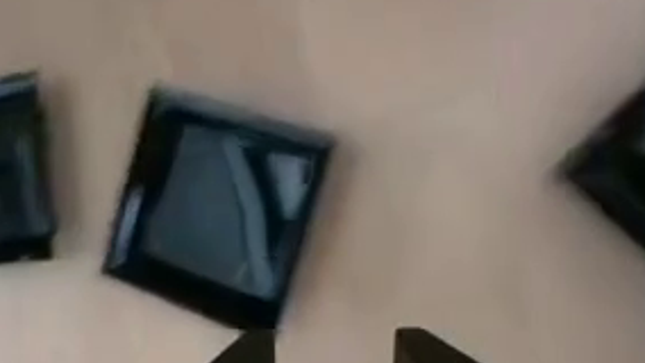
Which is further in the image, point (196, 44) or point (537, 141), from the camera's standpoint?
point (196, 44)

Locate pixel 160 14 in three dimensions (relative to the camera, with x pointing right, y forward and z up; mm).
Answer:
(-53, 239, 54)

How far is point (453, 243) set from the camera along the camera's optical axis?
0.213 m

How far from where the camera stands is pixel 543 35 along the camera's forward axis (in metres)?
0.209

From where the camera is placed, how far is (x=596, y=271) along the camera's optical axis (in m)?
0.203

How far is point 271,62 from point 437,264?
78mm

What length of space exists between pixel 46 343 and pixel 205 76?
0.109 m

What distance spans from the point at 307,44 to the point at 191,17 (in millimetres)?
40

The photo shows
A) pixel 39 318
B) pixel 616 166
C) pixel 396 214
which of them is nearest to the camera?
pixel 616 166

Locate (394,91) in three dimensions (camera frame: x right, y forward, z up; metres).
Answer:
(0.020, 0.218, 0.025)

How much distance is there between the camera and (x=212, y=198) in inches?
8.77

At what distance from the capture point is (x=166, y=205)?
0.227 meters

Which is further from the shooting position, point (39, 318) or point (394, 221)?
point (39, 318)

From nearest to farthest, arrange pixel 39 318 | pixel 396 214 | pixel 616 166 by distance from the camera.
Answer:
pixel 616 166
pixel 396 214
pixel 39 318

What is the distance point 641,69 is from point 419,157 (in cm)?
6.1

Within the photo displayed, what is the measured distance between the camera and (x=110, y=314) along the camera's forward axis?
240 mm

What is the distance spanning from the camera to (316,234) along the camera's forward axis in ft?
0.730

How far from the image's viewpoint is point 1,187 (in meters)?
0.240

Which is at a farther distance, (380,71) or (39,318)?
(39,318)

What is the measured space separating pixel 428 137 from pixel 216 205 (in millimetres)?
65

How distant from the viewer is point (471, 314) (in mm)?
211

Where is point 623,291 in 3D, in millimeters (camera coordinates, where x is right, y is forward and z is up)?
(79, 201, -29)
